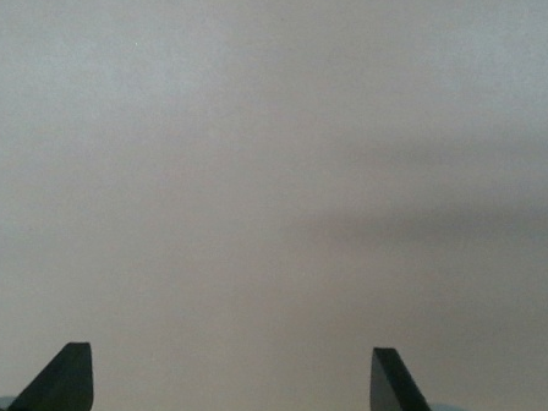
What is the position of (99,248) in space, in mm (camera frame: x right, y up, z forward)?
(-226, -56, 608)

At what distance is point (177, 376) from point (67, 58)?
1.425ft

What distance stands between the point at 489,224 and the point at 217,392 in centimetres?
42.0

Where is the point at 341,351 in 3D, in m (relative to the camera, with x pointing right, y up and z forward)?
(0.090, -0.194, 0.635)

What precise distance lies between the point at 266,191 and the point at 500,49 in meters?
0.32

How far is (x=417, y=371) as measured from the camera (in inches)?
25.19

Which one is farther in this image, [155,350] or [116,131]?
[155,350]

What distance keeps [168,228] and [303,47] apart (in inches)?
10.95

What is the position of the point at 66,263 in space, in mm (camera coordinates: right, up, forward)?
(-271, -76, 612)

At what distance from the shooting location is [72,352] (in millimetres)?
137

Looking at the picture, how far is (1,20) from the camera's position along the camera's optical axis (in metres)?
0.55

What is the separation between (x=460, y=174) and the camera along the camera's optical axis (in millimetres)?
586

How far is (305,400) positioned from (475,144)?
0.40m

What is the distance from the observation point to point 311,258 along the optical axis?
1.996 feet

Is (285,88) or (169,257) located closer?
(285,88)

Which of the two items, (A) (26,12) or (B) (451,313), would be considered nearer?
(A) (26,12)

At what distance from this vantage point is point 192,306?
623 millimetres

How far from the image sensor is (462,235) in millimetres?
601

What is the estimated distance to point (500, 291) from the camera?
616 mm

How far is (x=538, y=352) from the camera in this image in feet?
2.08

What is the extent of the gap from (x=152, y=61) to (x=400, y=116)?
12.02 inches
